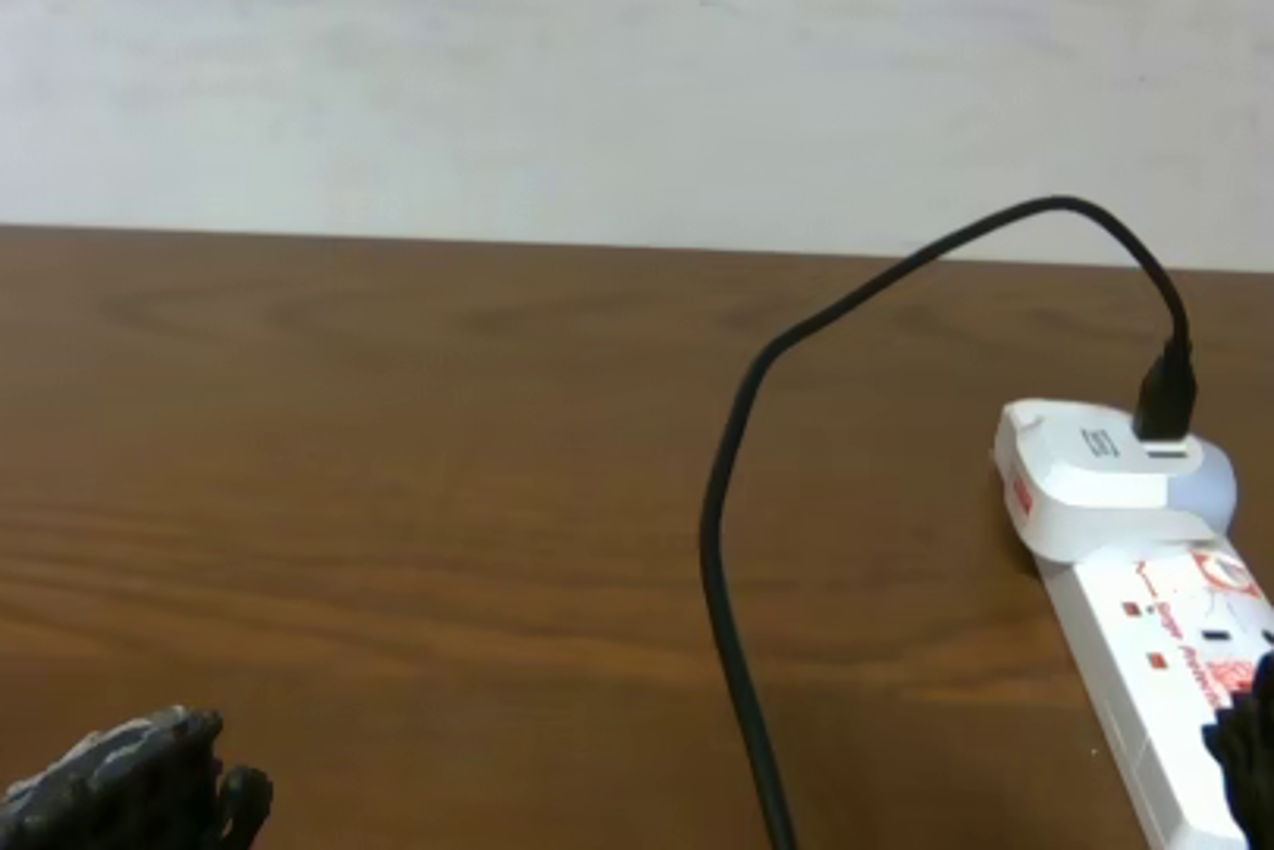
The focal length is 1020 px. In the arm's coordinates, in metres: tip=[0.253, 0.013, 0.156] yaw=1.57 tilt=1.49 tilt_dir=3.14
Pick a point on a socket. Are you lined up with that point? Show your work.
Socket: pixel (1156, 644)
Spot straight below the gripper: below the image
Gap right in the image: about 0.144 m
Gap up in the image: about 0.167 m
Image right, in the arm's axes = (cos(yaw), sin(yaw)) = (cos(1.57), sin(1.57)) = (0.001, 1.000)
Image up, in the arm's axes = (-sin(yaw), cos(yaw)) = (-1.000, 0.001)
Move = gap right * image right + gap up * image up = 0.144 * (0.001, 1.000) + 0.167 * (-1.000, 0.001) = (-0.167, 0.144) m
Target = tip + move = (0.253, 0.013) + (-0.167, 0.144) = (0.086, 0.157) m
Distance to move = sqrt((-0.167)^2 + 0.144^2) = 0.221 m
Lined up (within 0.02 m)? 0.221 >= 0.02, so no
